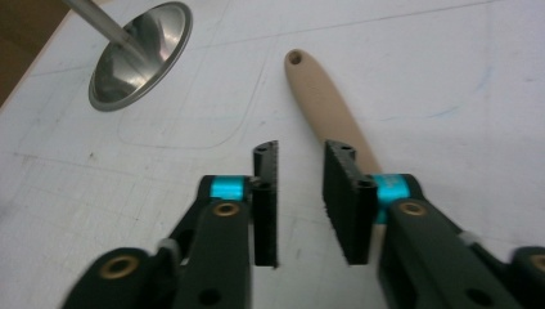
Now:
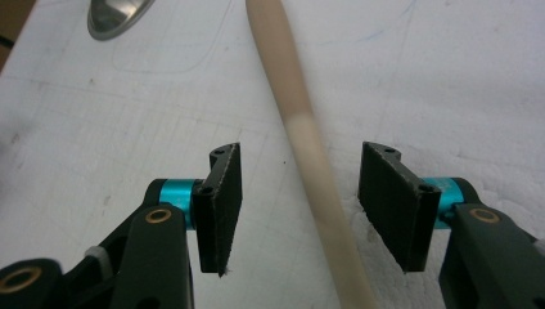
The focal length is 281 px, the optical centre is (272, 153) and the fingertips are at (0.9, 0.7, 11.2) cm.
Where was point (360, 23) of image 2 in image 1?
[426, 98]
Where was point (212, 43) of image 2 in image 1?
[244, 116]
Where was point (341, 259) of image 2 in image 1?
out of view
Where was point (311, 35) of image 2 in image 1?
[368, 109]
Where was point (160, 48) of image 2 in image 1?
[177, 121]
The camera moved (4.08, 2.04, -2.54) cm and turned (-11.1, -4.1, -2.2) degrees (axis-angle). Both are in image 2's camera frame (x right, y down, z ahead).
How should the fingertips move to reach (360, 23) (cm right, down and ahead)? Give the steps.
In image 1: (426, 98)
Lens distortion: small
Corrected for the turn = (426, 98) rotated by (11.1, 4.1, 2.2) degrees = (467, 42)
Shift in x = 467 - 360 = 107 px
Pixels from centre = 467 - 272 = 195 px
Depth = (focal length × move right - pixels from centre × move ahead) / shift = (281 × 4.08 - 195 × (-2.54)) / 107 = (1146.48 - (-495.3)) / 107 = 1641.78 / 107 = 15.3 cm
Right of the camera = (x - centre x) × depth / focal length = (360 - 272) × 15.3 / 281 = 4.8 cm
Down from the camera = (y - centre y) × depth / focal length = (23 - 153) × 15.3 / 281 = -7.1 cm
From the fingertips = (right, down, depth) - fingertips = (4.8, -7.1, 15.3) - (0.9, 0.7, 11.2) = (3.9, -7.8, 4.1) cm
Would the fingertips close on that exact spot? no
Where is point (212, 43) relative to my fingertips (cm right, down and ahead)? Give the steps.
In image 1: (244, 116)
Lens distortion: small
Corrected for the turn = (244, 116) rotated by (11.1, 4.1, 2.2) degrees = (266, 58)
Shift in x = 266 - 212 = 54 px
Pixels from centre = 266 - 272 = -6 px
Depth = (focal length × move right - pixels from centre × move ahead) / shift = (281 × 4.08 - (-6) × (-2.54)) / 54 = (1146.48 - 15.24) / 54 = 1131.24 / 54 = 20.9 cm
Right of the camera = (x - centre x) × depth / focal length = (212 - 272) × 20.9 / 281 = -4.5 cm
Down from the camera = (y - centre y) × depth / focal length = (43 - 153) × 20.9 / 281 = -8.2 cm
From the fingertips = (right, down, depth) - fingertips = (-4.5, -8.2, 20.9) - (0.9, 0.7, 11.2) = (-5.4, -8.9, 9.7) cm
Would the fingertips close on that exact spot? no
